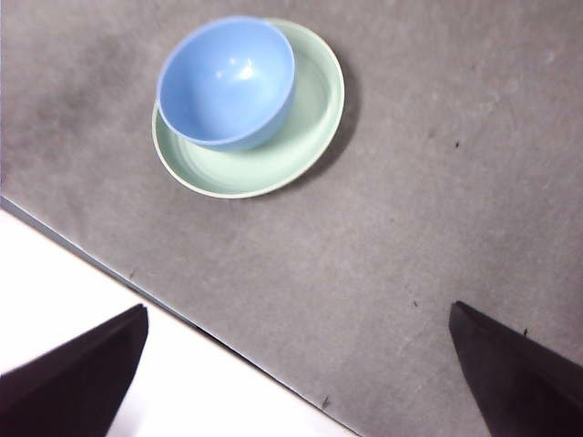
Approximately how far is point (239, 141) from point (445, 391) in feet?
0.860

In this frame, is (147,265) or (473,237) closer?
(473,237)

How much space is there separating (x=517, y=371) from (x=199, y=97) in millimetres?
399

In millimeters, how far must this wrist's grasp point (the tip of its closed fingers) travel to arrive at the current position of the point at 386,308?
233

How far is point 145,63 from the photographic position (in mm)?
490

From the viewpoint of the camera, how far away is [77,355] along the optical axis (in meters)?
0.090

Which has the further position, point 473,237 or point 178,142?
point 178,142

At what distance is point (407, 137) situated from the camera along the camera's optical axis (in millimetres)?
384

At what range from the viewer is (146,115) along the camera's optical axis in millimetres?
465

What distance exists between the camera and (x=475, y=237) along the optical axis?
34.3 centimetres

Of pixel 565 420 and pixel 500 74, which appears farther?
pixel 500 74

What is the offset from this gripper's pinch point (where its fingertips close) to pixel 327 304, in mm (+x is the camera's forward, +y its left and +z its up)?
(228, -24, -45)

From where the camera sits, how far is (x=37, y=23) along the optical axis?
558 millimetres

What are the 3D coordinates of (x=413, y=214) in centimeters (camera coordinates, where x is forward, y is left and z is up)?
(36.0, -10.0, 0.2)

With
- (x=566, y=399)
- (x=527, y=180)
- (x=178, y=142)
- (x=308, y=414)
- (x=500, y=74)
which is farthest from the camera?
(x=178, y=142)

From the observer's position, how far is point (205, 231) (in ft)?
1.313

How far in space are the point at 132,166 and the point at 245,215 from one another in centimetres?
14.7

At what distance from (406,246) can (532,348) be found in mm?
265

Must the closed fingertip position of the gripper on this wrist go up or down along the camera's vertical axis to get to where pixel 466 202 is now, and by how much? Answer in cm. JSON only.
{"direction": "up", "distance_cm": 4.2}

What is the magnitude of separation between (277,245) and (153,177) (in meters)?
0.160

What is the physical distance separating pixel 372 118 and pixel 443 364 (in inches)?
8.98

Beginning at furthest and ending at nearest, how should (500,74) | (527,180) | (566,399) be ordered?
(500,74)
(527,180)
(566,399)

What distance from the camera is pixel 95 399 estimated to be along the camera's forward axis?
3.79 inches

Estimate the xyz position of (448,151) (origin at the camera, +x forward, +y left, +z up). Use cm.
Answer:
(37.2, -13.5, 5.9)

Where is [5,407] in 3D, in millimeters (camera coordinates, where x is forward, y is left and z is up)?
(71, 51, -33)

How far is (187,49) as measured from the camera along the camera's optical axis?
15.97 inches

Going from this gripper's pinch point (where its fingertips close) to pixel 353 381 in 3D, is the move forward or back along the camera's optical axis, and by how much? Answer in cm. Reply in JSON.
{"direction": "forward", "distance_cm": 20.4}
